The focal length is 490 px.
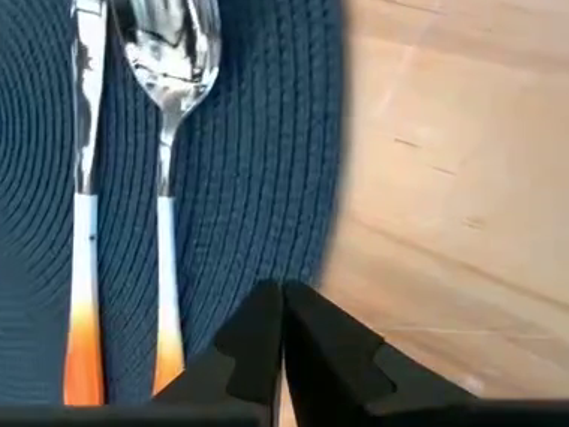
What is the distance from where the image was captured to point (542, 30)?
0.116m

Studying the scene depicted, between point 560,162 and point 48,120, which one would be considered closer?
point 560,162

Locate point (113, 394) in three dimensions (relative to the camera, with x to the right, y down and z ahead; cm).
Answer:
(-7.2, 7.6, 19.5)

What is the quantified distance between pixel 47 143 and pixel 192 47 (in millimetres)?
92

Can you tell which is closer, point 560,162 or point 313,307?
point 313,307

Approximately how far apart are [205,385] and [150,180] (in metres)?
0.124

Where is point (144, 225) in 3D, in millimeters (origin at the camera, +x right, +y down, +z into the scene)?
(-53, 4, 177)

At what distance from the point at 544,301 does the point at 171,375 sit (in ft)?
0.404

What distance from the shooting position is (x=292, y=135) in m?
0.145

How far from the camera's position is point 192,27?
14.7cm

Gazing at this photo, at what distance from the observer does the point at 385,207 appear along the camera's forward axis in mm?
137

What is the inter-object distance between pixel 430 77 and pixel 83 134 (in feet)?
0.417

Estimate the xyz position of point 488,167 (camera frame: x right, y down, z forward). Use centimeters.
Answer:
(5.0, -1.1, 12.5)

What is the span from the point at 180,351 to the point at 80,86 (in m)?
0.107

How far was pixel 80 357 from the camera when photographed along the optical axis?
7.68 inches

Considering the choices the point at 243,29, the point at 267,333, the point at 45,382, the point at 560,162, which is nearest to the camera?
the point at 267,333

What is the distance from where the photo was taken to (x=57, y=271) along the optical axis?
20.4 cm

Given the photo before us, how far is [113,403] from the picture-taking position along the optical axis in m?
0.196

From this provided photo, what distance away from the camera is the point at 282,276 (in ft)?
0.499

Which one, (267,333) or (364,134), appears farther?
(364,134)

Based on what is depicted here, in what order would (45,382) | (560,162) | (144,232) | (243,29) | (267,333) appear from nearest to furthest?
(267,333) < (560,162) < (243,29) < (144,232) < (45,382)

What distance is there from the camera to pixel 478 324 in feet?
0.426

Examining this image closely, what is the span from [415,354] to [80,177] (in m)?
0.137
